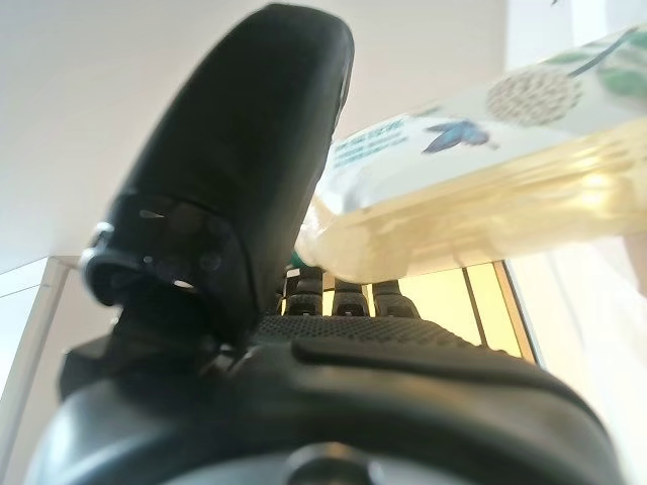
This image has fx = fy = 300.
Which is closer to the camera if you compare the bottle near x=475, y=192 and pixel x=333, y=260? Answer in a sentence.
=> That would be the bottle near x=475, y=192.
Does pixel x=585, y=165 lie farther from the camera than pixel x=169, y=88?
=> no
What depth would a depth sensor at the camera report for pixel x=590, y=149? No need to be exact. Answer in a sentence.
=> It's roughly 0.09m from the lens.
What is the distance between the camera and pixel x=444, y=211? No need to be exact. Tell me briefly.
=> Maybe 0.11m.
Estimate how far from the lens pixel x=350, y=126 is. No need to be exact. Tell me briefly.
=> Somewhere near 0.32m.
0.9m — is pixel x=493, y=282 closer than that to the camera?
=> yes
